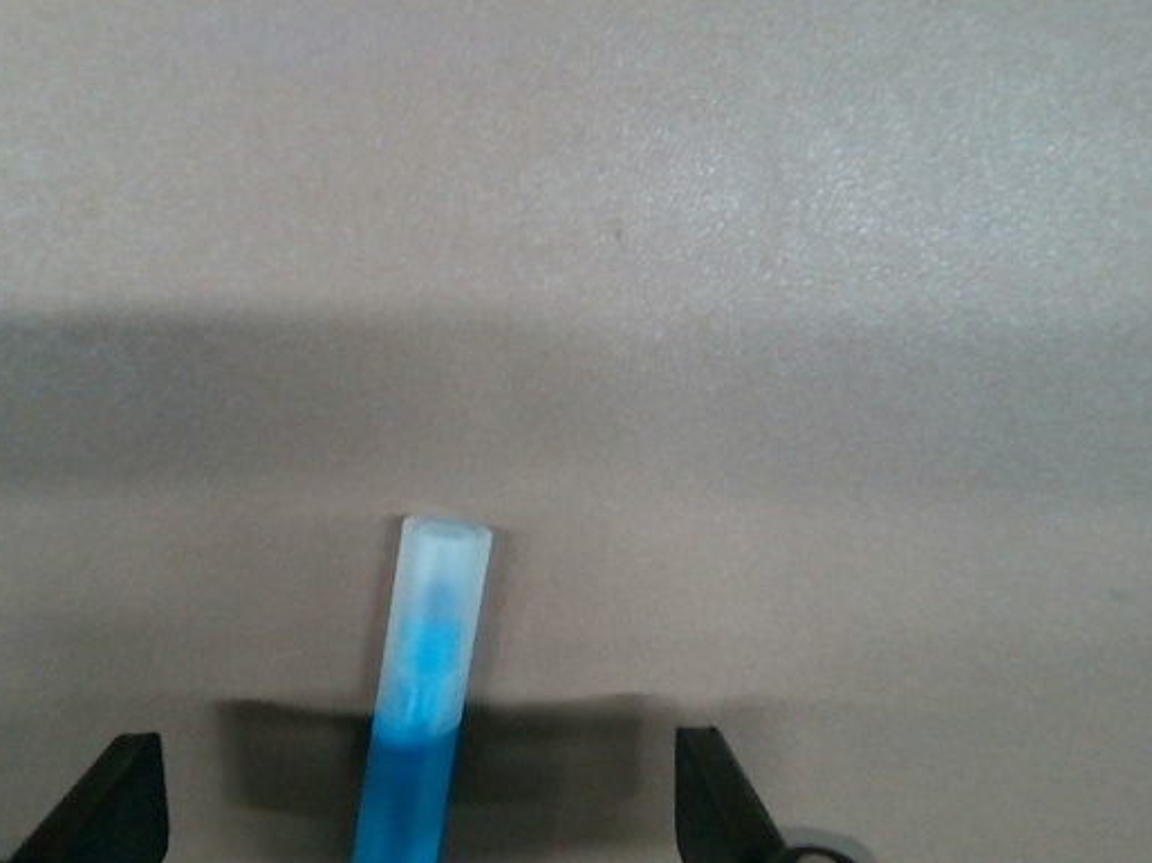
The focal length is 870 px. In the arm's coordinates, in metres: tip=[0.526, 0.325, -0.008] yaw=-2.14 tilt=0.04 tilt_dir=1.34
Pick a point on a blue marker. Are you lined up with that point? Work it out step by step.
Blue marker: pixel (424, 752)
Spot straight below the gripper: (421, 745)
Gap right in the picture ≈ 0.002 m
Gap up in the picture ≈ 0.006 m
Picture right, in the arm's axes = (cos(yaw), sin(yaw)) = (cos(-2.14), sin(-2.14)) = (-0.539, -0.842)
Picture up, in the arm's axes = (-sin(yaw), cos(yaw)) = (0.842, -0.539)
Move = gap right × picture right + gap up × picture up = 0.002 × (-0.539, -0.842) + 0.006 × (0.842, -0.539) = (0.004, -0.005) m
Target = tip + move = (0.526, 0.325) + (0.004, -0.005) = (0.530, 0.320) m
Length of the move = √(0.004² + (-0.005)²) = 0.006 m
Lined up (within 0.02 m)? 0.006 < 0.02, so yes
